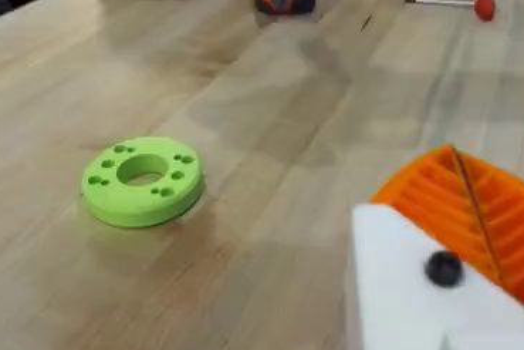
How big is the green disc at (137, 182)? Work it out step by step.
Physical size ≈ 8.6 cm
Opposite edges: (84, 196), (201, 167)
Size in the image = √((201 − 84)² + (196 − 167)²) = 121 px
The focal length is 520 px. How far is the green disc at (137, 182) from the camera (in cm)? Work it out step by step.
Depth = focal length × physical size / size in the image = 520 × 8.6 / 121 = 37.0 cm
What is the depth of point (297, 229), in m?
0.386
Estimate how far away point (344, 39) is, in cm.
64.6
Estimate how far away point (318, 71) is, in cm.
57.8
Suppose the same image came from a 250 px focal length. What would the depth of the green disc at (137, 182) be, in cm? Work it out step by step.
Depth = focal length × physical size / size in the image = 250 × 8.6 / 121 = 17.8 cm
